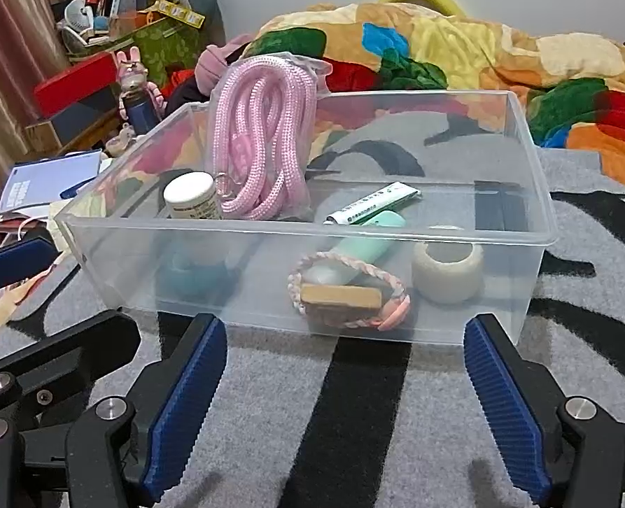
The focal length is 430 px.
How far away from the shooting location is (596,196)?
10.31 inches

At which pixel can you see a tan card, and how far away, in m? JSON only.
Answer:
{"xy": [348, 293], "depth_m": 0.194}

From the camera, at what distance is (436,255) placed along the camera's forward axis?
165mm

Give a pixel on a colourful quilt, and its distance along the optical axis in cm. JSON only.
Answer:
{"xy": [491, 59], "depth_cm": 70.4}

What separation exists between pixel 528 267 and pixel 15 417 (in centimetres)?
18.0

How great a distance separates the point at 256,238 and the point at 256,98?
0.475ft

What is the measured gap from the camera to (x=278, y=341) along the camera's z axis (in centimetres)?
22.6

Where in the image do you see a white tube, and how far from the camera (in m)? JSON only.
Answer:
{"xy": [376, 202], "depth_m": 0.282}

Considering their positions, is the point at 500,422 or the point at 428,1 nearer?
the point at 500,422

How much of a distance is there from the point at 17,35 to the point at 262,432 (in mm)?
1963

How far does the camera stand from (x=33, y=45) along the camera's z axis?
1434 millimetres

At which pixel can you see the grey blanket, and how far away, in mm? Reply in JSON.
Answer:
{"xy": [421, 485], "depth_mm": 151}

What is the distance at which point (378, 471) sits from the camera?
160 millimetres

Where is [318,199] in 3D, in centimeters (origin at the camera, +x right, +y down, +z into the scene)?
(0.5, -4.1, 32.0)

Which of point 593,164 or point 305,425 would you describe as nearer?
point 305,425

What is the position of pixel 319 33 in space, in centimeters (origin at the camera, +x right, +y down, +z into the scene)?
(0.9, -40.0, 71.7)

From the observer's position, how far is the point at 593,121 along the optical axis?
509mm

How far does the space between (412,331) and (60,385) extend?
0.153 metres

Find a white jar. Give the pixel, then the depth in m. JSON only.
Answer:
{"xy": [190, 199], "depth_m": 0.220}

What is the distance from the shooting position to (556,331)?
0.625 ft

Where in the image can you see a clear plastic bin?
[519,283]

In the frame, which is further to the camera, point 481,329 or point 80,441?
point 481,329

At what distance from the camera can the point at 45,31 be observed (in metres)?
1.475
